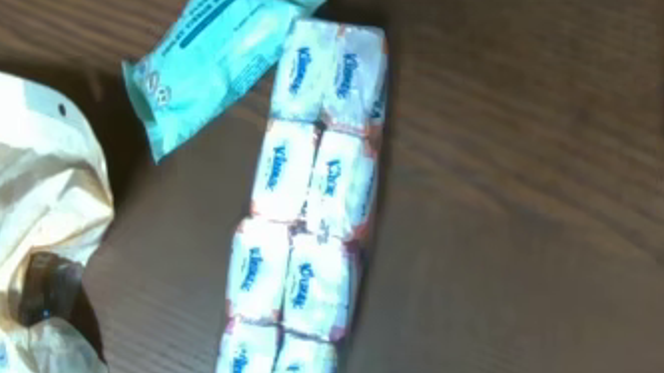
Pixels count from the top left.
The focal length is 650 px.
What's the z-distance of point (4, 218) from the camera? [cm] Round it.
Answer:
36 cm.
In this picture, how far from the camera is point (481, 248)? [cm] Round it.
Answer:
Around 40 cm.
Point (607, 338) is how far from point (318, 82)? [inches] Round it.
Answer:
Around 9 in, point to point.
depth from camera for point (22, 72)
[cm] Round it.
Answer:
41 cm.
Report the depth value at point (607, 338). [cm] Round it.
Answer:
Somewhere near 39 cm.
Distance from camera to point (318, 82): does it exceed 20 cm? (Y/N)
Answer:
Y
